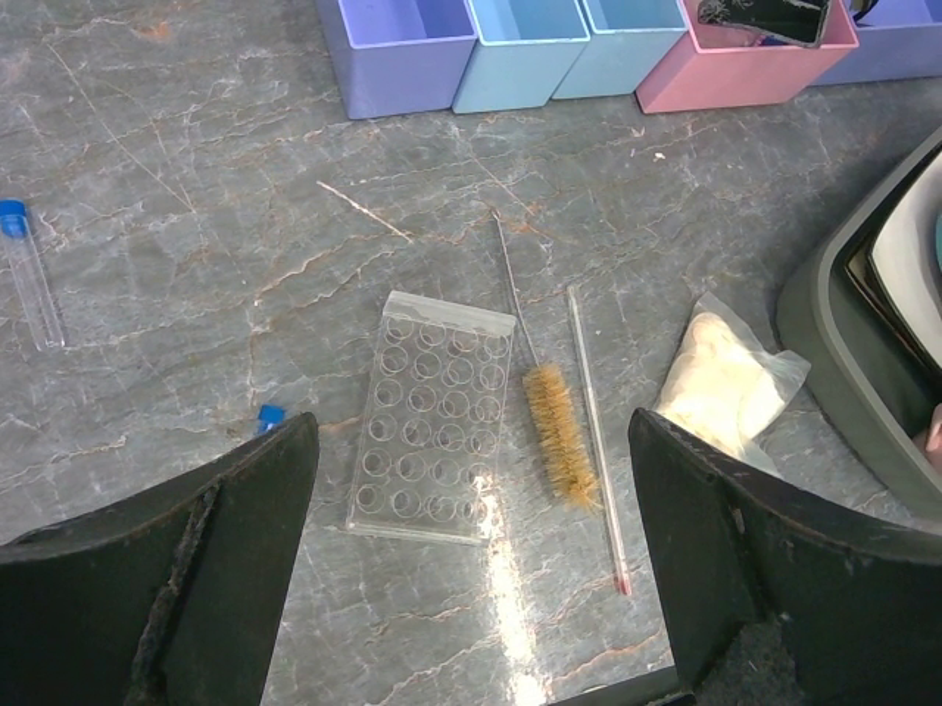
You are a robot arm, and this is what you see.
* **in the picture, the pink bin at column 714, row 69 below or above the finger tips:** above
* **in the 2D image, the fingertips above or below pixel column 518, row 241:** below
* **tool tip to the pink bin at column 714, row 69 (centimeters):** 37.1
